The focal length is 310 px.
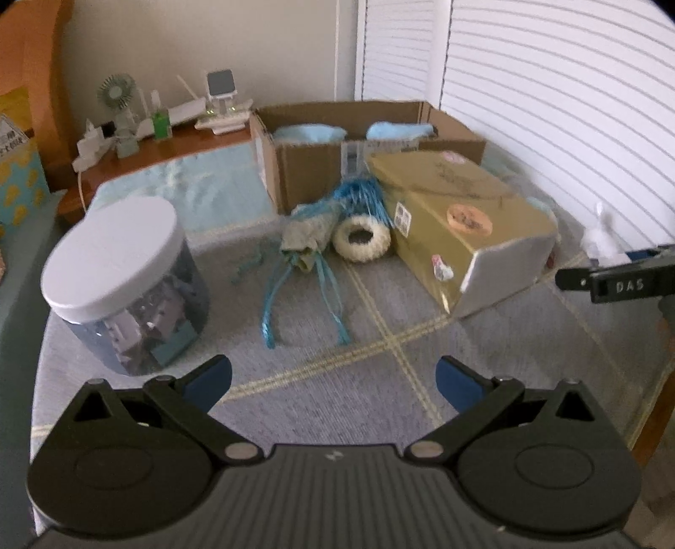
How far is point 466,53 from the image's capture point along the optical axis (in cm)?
37.0

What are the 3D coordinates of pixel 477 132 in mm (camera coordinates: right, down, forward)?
(228, -239, 424)

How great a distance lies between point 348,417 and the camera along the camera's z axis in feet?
0.488

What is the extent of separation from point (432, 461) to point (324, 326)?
5.30 inches

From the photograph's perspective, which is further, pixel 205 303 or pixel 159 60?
pixel 159 60

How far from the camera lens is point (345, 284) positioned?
8.30 inches

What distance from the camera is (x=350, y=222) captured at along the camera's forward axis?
0.232 m

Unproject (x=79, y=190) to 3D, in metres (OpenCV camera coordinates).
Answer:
(-0.510, -0.186, 0.457)

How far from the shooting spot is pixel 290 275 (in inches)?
8.53

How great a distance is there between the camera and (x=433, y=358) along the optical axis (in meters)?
0.171

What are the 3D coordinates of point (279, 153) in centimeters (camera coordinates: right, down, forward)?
(-4.1, -9.7, 22.0)

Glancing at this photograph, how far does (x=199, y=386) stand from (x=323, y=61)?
0.959m

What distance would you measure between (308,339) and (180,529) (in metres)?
0.147

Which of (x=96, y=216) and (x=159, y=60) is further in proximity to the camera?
(x=159, y=60)

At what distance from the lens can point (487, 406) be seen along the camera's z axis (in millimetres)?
74

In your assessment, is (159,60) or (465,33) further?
(159,60)

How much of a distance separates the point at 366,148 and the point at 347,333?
0.491 ft

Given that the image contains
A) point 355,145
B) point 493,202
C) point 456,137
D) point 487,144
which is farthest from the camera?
point 487,144

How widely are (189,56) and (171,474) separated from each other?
945 millimetres

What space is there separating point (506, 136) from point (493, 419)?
0.445m

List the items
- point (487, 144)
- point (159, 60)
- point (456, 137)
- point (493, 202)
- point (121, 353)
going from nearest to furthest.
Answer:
point (121, 353) → point (493, 202) → point (456, 137) → point (487, 144) → point (159, 60)

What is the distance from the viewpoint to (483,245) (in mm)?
153

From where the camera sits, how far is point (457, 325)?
0.613 ft
